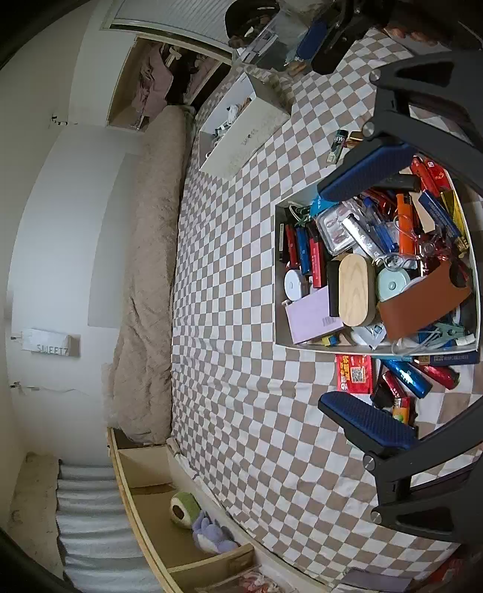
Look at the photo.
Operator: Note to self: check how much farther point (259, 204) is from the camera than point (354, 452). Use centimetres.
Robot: Something like 27.4 cm.
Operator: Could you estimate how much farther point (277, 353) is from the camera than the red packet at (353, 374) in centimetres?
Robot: That's about 15.7 cm.
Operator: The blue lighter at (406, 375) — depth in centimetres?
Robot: Roughly 23.6 cm from the viewpoint.
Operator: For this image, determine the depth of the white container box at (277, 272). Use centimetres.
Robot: It's about 40.6 cm away.
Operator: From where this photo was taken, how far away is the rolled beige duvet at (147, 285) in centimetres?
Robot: Maybe 99.4 cm.
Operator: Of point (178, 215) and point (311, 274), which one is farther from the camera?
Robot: The farther one is point (178, 215).
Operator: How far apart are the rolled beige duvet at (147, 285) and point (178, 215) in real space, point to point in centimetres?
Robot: They're about 37.9 cm apart.
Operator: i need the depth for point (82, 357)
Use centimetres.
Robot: Depth: 96.7 cm.
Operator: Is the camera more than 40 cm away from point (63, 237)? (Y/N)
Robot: Y
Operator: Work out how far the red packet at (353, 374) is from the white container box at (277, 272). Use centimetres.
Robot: Somewhere around 21.7 cm.
